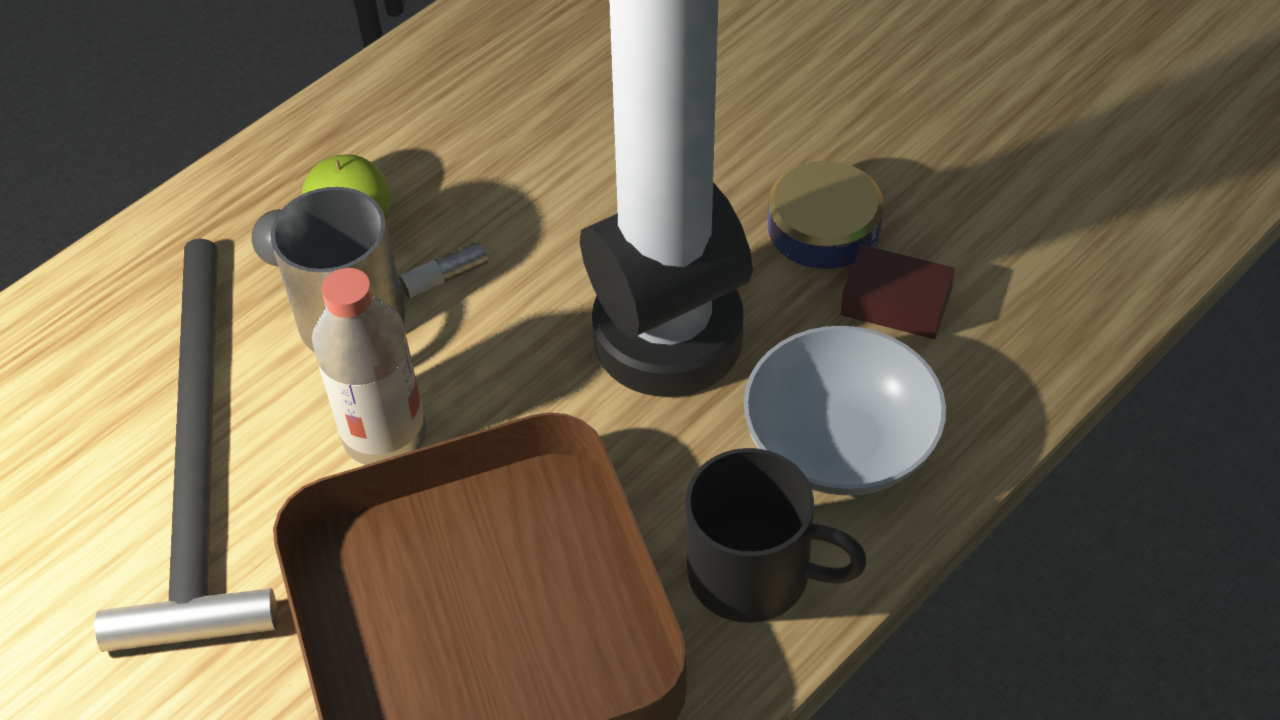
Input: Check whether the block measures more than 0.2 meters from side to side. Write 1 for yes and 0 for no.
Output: 0
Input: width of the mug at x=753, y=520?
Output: 0.09 meters
